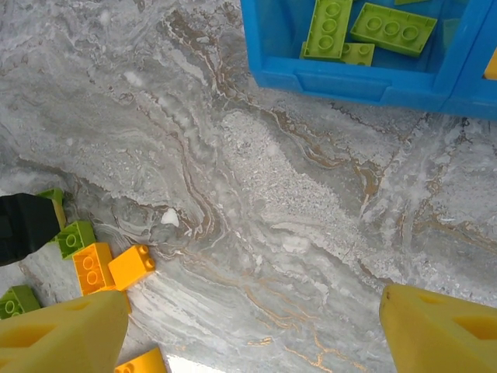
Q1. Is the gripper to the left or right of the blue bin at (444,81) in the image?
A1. Left.

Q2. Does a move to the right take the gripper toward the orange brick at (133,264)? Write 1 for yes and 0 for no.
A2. 0

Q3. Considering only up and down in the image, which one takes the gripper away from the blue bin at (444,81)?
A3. Down.

